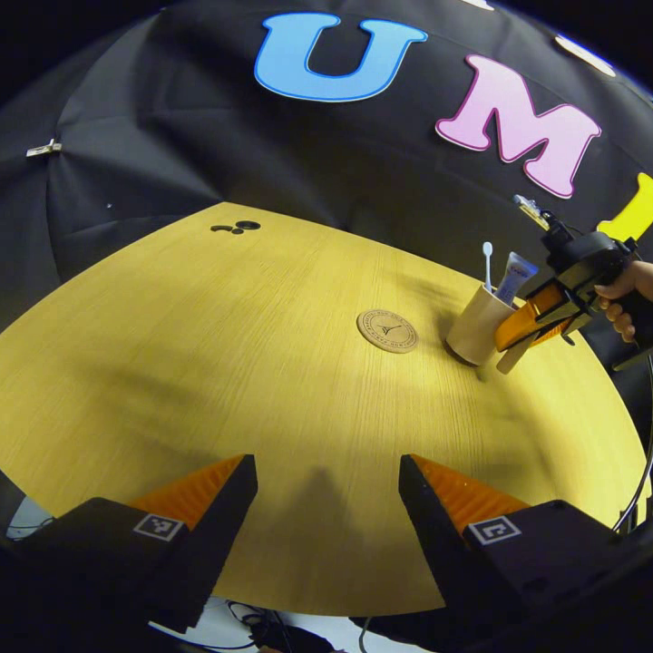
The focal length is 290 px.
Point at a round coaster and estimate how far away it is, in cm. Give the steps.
Pixel: (383, 325)
Edges: (358, 316), (415, 345)
Span in pixels = sqrt((415 - 358)^2 + (345 - 316)^2) = 64 px
Real span: about 8.9 cm
Depth = focal length * real span / span in pixels = 290 * 8.9 / 64 = 40.3 cm
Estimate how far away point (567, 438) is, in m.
0.30
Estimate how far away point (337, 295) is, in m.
0.42
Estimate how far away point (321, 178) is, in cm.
54.6
